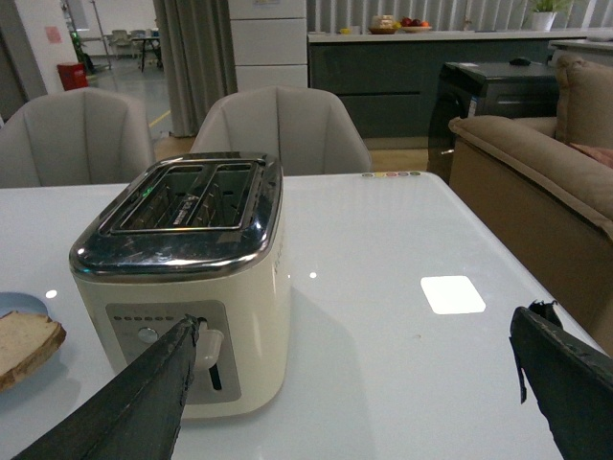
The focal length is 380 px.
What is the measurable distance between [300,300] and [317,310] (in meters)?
0.030

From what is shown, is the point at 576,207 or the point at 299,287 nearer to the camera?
the point at 299,287

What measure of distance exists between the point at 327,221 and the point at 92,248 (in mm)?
474

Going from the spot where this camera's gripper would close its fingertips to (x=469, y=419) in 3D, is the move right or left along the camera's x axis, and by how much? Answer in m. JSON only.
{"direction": "right", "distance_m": 0.148}

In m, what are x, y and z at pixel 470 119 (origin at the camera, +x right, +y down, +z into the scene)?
(0.731, -0.517, 1.700)

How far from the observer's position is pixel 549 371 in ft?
0.279

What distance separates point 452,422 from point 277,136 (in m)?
0.875

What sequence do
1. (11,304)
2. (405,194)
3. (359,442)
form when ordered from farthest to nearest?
(405,194) > (11,304) > (359,442)

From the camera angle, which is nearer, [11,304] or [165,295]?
[165,295]

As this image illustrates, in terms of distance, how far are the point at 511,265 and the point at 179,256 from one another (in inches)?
20.03

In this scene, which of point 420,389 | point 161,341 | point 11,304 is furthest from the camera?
point 11,304

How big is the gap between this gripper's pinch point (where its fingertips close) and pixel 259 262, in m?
0.181

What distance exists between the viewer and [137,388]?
0.239ft

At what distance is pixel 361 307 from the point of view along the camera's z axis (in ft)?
1.652

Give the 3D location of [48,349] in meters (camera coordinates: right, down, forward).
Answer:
(-0.265, 0.117, 0.386)

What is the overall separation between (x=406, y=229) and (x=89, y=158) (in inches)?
34.67

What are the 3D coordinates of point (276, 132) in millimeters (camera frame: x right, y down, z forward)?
(-89, -286, 1071)

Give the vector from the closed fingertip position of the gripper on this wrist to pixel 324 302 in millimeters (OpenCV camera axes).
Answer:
(14, 68, 412)

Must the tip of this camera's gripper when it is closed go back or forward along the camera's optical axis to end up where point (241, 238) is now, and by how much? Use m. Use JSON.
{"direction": "forward", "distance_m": 0.180}

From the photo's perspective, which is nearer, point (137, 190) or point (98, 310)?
point (98, 310)

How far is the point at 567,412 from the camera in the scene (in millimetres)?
81

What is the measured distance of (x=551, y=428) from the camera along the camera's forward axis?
87 mm

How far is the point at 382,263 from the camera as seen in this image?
0.590m

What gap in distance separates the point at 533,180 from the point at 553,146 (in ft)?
0.478

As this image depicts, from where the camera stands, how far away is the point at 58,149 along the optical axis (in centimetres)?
104.2

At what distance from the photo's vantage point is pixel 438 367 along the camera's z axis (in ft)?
1.364

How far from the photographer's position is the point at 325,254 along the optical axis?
2.011 ft
